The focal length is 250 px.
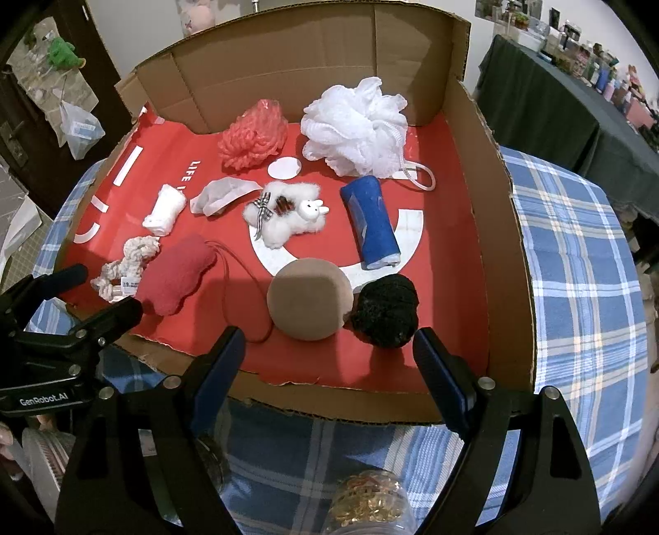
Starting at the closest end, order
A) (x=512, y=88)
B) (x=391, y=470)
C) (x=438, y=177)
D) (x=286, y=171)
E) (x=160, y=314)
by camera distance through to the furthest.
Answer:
(x=391, y=470) → (x=160, y=314) → (x=438, y=177) → (x=286, y=171) → (x=512, y=88)

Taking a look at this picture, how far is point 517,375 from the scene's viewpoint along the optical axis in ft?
0.25

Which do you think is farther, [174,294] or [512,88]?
[512,88]

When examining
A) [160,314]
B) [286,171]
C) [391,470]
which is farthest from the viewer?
[286,171]

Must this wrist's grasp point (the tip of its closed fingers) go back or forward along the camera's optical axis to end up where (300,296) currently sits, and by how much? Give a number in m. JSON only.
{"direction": "forward", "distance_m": 0.027}

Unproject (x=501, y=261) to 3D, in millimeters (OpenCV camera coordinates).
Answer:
(88, -1, 107)

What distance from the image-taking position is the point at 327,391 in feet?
0.41

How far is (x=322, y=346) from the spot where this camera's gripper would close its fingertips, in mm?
25

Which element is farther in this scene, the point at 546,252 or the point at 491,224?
the point at 546,252

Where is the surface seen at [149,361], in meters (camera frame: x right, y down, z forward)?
(-0.107, 0.059, 0.117)

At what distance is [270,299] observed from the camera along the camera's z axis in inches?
6.33

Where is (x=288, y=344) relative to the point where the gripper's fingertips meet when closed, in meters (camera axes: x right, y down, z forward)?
(-0.025, 0.015, 0.023)

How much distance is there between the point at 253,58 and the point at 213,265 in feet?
0.68

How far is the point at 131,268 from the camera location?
174 mm

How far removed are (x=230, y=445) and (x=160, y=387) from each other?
0.341ft

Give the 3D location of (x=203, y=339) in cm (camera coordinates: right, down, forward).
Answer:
(-8.6, 5.3, 15.7)

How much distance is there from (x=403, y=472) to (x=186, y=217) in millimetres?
267

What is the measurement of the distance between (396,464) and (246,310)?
141 millimetres

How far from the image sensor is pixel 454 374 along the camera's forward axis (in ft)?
0.24

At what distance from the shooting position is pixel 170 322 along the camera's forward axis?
0.16 meters

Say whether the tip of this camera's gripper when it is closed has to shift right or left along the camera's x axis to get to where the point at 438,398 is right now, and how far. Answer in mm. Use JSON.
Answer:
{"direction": "right", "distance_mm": 40}

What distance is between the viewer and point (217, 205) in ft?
0.61

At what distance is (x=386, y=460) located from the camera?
0.12 meters

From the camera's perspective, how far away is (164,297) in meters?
0.15

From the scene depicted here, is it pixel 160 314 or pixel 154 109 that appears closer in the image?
pixel 160 314

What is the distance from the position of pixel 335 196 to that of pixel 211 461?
0.23m
